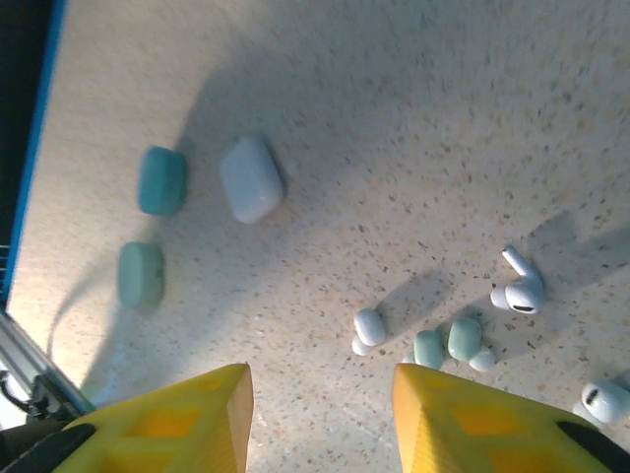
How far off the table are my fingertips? approx. 13.1 cm
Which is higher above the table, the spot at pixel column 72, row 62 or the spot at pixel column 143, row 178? the spot at pixel column 143, row 178
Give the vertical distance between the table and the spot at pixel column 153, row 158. approx. 2.6 cm
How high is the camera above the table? approx. 21.1 cm
